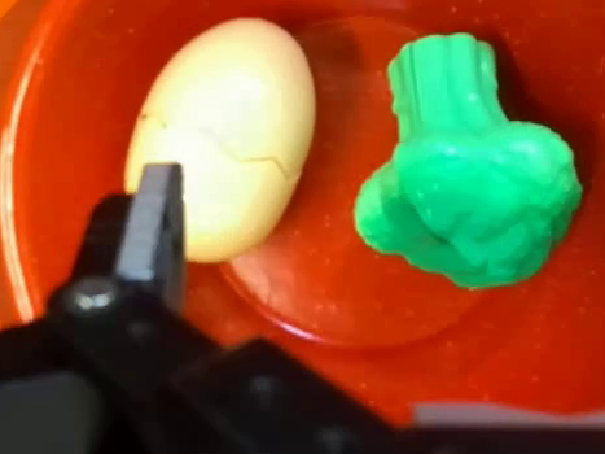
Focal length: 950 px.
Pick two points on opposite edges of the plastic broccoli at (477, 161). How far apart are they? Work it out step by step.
True span ≈ 4.9 cm
Edges: (449, 277), (497, 80)
Apparent span = √((497 - 449)² + (277 - 80)²) = 203 px
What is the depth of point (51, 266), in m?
0.230
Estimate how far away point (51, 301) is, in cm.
11.7
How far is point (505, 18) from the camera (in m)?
0.240
